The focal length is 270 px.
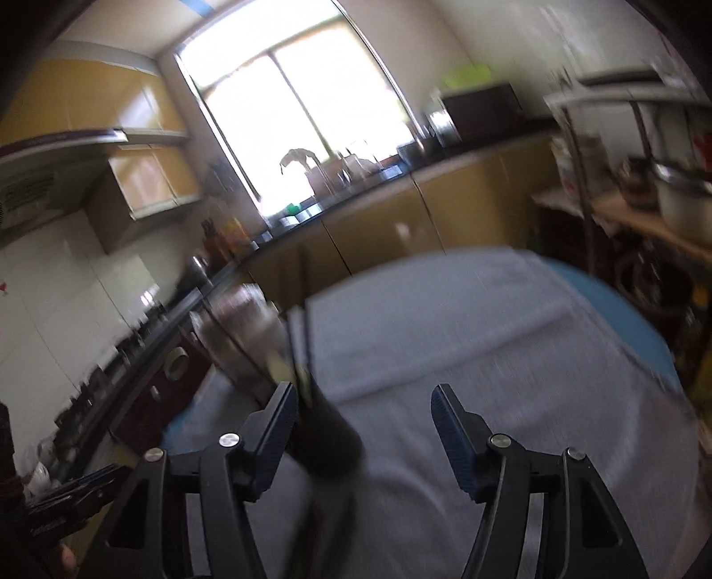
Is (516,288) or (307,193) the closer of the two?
(516,288)

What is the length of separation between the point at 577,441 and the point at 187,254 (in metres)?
1.968

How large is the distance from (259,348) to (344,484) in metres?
0.323

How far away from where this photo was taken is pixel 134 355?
0.595 metres

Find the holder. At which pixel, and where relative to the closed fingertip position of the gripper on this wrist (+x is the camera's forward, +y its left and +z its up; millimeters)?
(327, 439), offset (110, 32, -82)

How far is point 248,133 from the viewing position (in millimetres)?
1397

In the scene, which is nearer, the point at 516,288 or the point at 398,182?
the point at 516,288

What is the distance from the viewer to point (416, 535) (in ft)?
0.574

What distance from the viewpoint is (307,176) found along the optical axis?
147.8 cm

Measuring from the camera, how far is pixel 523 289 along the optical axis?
1.199 ft

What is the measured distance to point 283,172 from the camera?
1267 millimetres

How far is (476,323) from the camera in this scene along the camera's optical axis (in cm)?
36.5

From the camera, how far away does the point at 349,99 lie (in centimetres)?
132.3

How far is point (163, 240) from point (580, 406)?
1961 mm

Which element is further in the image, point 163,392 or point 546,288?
point 163,392

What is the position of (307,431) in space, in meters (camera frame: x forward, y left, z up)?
(0.224, 0.047, -0.104)

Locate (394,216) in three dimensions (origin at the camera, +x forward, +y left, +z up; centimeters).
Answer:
(109.7, -14.2, 41.3)

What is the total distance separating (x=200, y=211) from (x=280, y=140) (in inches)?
28.39
